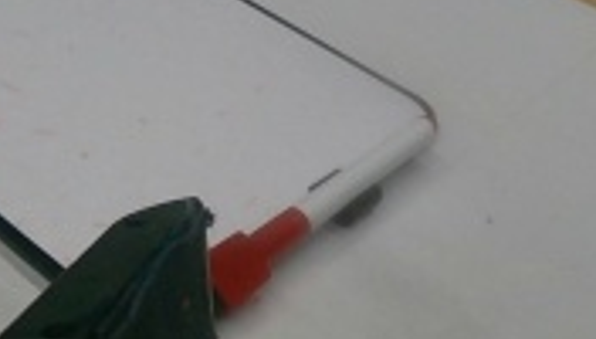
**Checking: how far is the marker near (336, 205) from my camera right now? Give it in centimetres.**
23.6 cm

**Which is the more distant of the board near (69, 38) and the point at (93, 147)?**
the board near (69, 38)

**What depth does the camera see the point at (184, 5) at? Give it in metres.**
0.331 m

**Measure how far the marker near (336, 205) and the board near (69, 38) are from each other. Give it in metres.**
0.128 m

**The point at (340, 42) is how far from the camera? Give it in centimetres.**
33.6 cm

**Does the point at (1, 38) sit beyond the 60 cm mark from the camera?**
no

